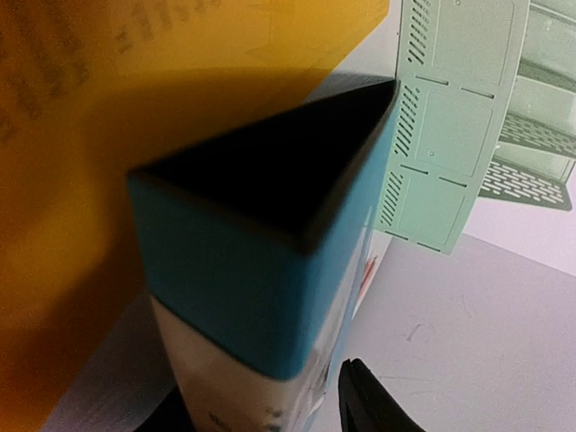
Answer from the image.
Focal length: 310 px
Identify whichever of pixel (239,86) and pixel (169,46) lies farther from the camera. pixel (239,86)
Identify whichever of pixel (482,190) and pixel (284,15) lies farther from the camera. pixel (482,190)
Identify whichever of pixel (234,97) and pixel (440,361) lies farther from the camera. pixel (440,361)
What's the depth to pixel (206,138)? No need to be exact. 6 cm
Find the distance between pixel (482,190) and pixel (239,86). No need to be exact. 39 cm
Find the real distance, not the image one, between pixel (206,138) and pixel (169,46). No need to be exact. 2 cm
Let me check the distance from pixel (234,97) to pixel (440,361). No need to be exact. 56 cm
